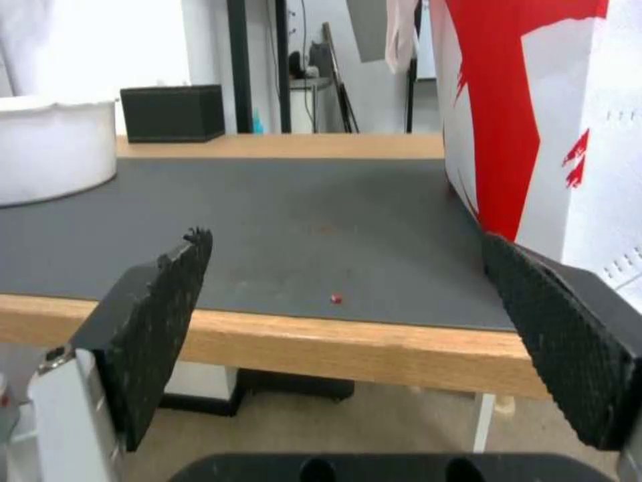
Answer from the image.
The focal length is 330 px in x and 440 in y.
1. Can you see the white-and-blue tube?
No
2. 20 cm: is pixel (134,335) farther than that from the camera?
No
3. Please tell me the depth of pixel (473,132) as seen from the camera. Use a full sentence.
The depth of pixel (473,132) is 23.9 cm.
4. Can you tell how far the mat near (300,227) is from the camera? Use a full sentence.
From where the picture was taken, the mat near (300,227) is about 35.5 cm away.
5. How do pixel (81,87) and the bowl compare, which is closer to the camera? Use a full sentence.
Checking pixel (81,87) against the bowl, the one with less depth is the bowl.
